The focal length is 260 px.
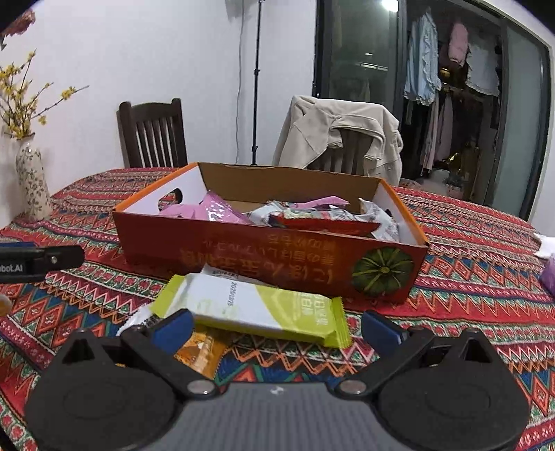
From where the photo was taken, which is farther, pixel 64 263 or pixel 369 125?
pixel 369 125

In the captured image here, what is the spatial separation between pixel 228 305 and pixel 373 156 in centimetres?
103.9

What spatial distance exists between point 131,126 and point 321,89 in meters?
1.402

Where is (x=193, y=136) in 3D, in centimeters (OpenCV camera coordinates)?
(-45.1, -60.5, 121.9)

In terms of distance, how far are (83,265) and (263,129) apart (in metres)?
1.652

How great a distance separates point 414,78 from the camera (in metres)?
1.763

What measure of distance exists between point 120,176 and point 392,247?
0.725 m

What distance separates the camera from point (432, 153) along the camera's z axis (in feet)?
8.203

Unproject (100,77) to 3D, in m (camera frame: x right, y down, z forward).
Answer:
(-0.578, -0.563, 0.537)

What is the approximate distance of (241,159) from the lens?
69.29 inches

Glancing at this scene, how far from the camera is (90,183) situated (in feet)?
1.893

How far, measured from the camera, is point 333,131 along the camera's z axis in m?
1.026

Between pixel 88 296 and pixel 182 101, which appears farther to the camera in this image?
pixel 182 101

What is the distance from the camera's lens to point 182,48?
891mm

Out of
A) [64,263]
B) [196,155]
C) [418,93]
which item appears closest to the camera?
[64,263]

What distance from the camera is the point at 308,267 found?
0.232m

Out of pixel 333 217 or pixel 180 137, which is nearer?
pixel 333 217

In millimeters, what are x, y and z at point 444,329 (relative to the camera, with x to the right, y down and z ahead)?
(163, 77, 207)

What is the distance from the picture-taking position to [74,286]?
22.9 centimetres

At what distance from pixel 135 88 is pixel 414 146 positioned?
3.047 m

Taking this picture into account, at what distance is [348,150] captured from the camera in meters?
1.070

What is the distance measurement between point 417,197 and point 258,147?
1414mm

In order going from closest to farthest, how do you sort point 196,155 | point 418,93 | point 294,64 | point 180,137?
point 180,137 < point 196,155 < point 294,64 < point 418,93
